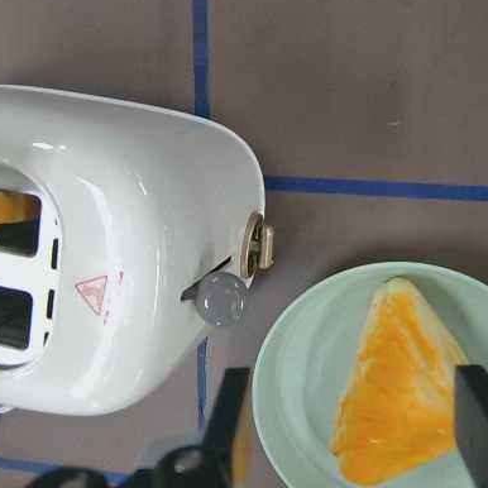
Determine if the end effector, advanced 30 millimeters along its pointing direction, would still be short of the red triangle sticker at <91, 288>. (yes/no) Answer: Yes
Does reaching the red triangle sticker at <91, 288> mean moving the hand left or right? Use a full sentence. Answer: The side of the gripper that the red triangle sticker at <91, 288> is on is the left.
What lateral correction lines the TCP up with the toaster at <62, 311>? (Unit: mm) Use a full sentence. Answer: The arm's lateral step to align the jaws with the toaster at <62, 311> is 114 millimeters left.
